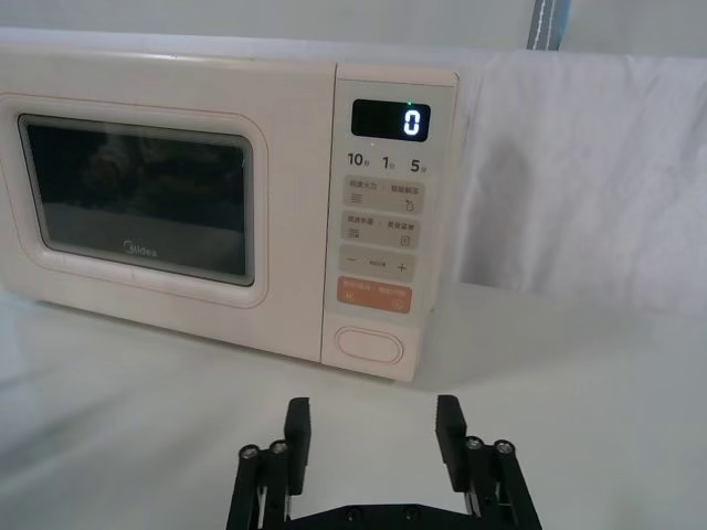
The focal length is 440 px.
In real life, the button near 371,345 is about 59 mm long.
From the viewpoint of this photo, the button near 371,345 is 359 mm away.
